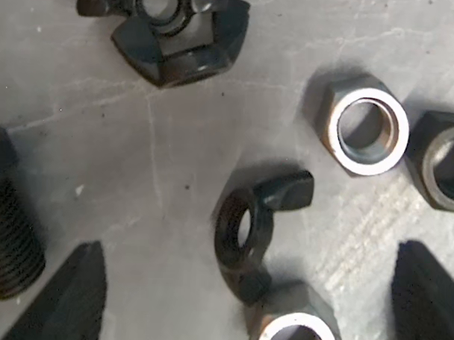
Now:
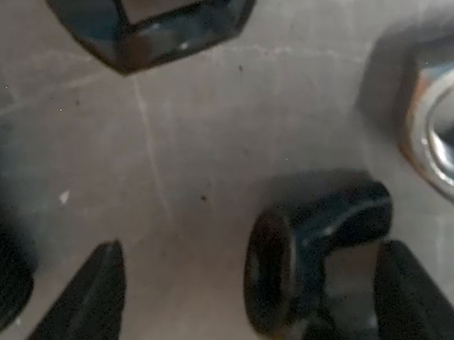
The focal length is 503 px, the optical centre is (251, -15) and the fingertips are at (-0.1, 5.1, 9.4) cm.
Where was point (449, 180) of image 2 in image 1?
[348, 160]
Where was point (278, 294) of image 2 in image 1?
[239, 246]
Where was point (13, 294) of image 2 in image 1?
[36, 261]
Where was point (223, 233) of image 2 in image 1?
[197, 213]
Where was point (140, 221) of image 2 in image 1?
[137, 206]
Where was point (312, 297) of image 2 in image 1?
[260, 251]
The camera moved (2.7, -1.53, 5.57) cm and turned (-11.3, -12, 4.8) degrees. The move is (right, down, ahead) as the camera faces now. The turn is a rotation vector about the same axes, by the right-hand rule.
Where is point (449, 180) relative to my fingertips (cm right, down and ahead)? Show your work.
In image 1: (348, 160)
Lens distortion: small
With the camera's turn undone = (348, 160) rotated by (11.3, 12, -4.8) degrees = (467, 49)
Disparity in y = 49 - 180 = -131 px
Pixels from centre = 49 - (-15) = 64 px
Depth = (focal length * move down - pixels from centre * move ahead) / disparity = (503 * (-1.53) - 64 * 5.57) / (-131) = (-769.59 - 356.48) / (-131) = -1126.07 / (-131) = 8.6 cm
Right of the camera: about 3.4 cm
Down from the camera: about 3.1 cm
Offset = (right, down, depth) - fingertips = (3.4, 3.1, 8.6) - (-0.1, 5.1, 9.4) = (3.5, -2.0, -0.8) cm
Would closing now pinch that exact spot? no
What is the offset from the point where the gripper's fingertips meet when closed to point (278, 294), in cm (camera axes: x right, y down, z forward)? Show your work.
In image 1: (239, 246)
Lens distortion: small
With the camera's turn undone = (239, 246) rotated by (11.3, 12, -4.8) degrees = (359, 130)
Disparity in y = 130 - 294 = -164 px
Pixels from centre = 130 - (-15) = 145 px
Depth = (focal length * move down - pixels from centre * move ahead) / disparity = (503 * (-1.53) - 145 * 5.57) / (-164) = (-769.59 - 807.65) / (-164) = -1577.24 / (-164) = 9.6 cm
Right of the camera: about 0.5 cm
Down from the camera: about 5.5 cm
Offset = (right, down, depth) - fingertips = (0.5, 5.5, 9.6) - (-0.1, 5.1, 9.4) = (0.6, 0.4, 0.2) cm
Would closing now pinch that exact spot? yes
